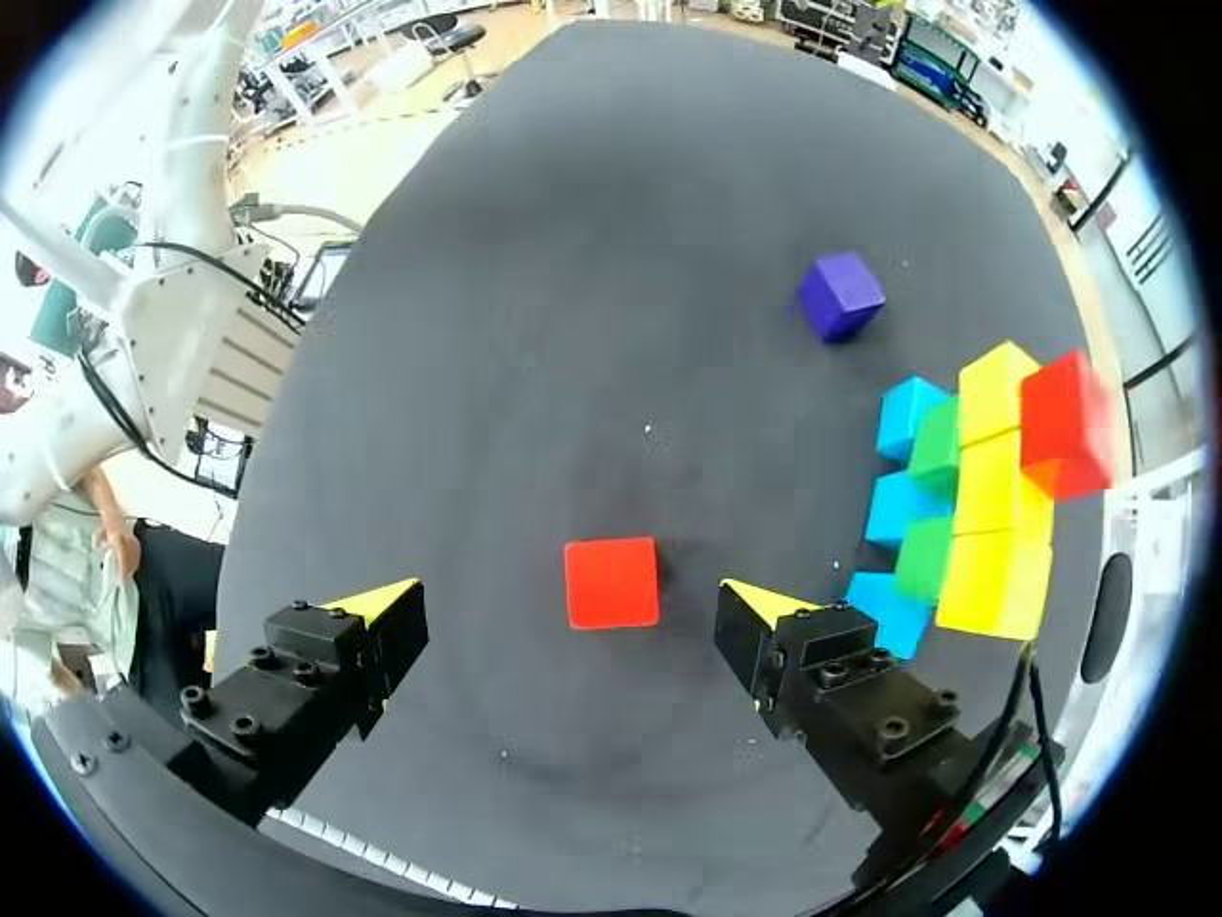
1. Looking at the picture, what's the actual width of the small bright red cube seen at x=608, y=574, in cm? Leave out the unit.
2.9
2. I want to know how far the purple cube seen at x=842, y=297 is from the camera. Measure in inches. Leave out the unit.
5.6
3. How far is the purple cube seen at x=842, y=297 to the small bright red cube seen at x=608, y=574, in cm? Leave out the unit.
15.2
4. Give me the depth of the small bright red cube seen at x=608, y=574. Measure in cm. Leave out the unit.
12.7
